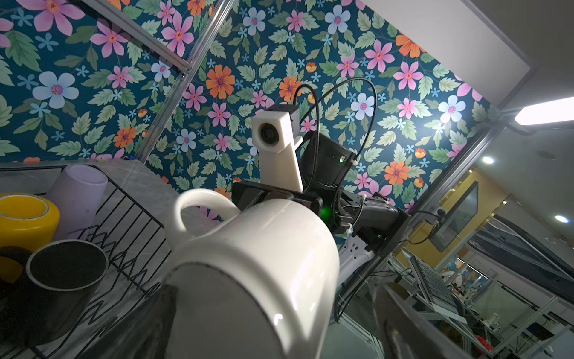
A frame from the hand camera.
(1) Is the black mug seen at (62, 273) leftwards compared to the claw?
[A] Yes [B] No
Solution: A
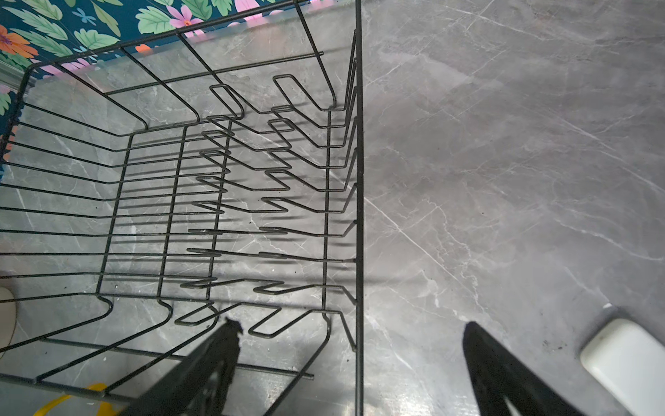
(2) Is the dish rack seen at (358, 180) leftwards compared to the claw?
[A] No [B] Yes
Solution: A
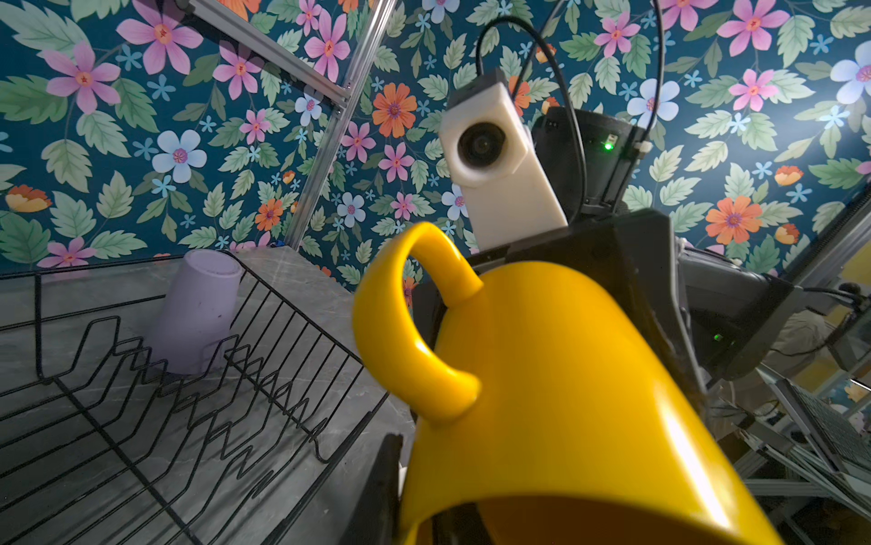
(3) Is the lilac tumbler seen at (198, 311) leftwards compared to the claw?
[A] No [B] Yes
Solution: B
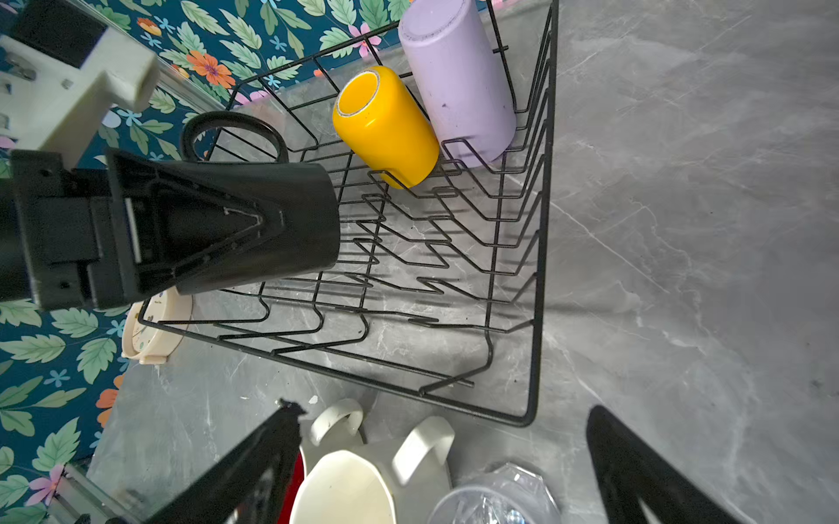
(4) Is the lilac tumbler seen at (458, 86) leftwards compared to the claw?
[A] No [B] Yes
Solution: A
